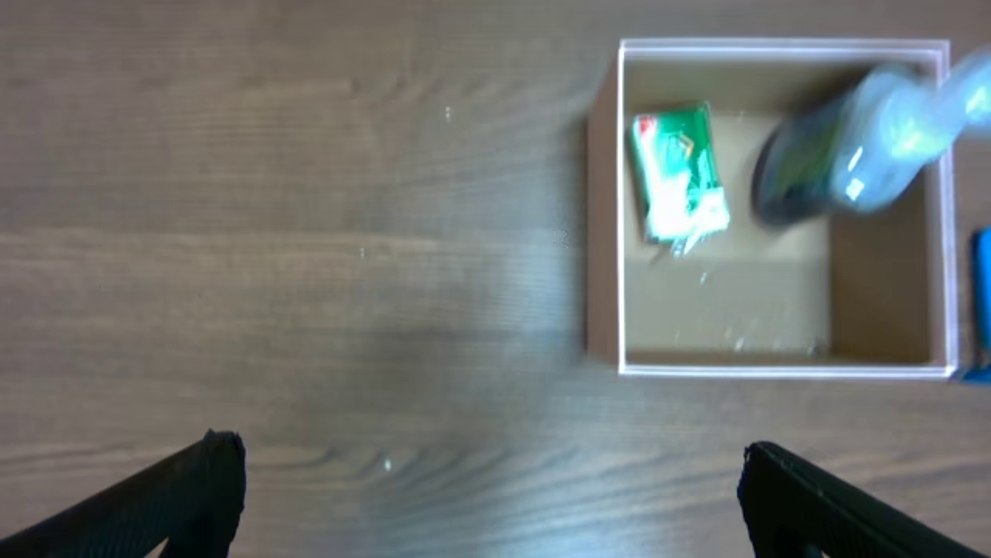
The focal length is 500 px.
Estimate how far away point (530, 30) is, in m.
0.390
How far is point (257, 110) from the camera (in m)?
0.389
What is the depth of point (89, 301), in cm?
38.3
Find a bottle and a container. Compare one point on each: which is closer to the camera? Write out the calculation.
Bottle: pixel (844, 155), depth ≈ 28.1 cm
Container: pixel (816, 299), depth ≈ 37.7 cm
Compare the depths: 28.1 < 37.7
Answer: bottle
